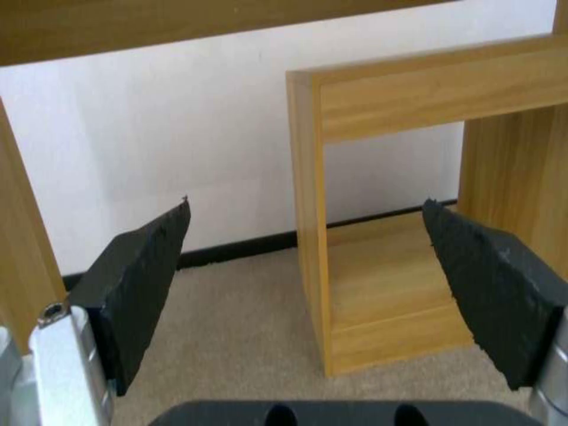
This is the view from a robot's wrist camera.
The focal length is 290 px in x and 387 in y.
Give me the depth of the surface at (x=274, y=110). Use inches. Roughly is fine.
38
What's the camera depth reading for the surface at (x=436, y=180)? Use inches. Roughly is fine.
43
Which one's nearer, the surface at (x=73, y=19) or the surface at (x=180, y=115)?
surface at (x=73, y=19)
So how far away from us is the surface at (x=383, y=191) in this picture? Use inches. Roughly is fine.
42
